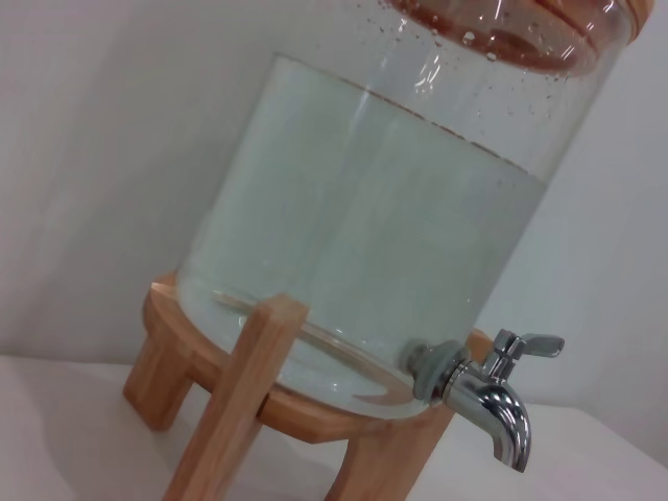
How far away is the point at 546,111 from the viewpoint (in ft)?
0.860

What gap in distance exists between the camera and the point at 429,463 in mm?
504

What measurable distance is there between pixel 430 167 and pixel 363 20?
6.5cm

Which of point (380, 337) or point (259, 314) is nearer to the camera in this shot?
point (259, 314)

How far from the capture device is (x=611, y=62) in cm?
28.6

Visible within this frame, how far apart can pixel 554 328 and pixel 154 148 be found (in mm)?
525

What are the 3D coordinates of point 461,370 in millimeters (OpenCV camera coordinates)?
(59, 51, 280)

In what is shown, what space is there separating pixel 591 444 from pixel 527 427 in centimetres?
55.3

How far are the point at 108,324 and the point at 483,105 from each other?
28.2 centimetres

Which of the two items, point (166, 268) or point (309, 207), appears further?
point (166, 268)

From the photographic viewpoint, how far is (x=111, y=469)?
13.00 inches

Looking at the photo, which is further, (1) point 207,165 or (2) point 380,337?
(1) point 207,165

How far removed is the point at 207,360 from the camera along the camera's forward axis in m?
0.257

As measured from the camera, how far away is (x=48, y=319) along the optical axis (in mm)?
391

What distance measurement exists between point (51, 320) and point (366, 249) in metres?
0.223

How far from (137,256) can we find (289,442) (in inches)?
6.44

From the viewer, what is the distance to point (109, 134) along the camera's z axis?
359 mm

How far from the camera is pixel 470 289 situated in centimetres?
28.7

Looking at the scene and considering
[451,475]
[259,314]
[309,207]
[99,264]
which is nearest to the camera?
[259,314]

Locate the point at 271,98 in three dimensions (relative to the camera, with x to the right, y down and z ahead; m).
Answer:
(-0.025, -0.069, 0.282)

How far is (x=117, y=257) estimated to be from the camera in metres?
0.397

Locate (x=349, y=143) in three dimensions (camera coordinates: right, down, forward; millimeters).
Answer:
(9, -46, 263)

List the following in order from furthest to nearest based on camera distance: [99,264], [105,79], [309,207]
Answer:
[99,264], [105,79], [309,207]
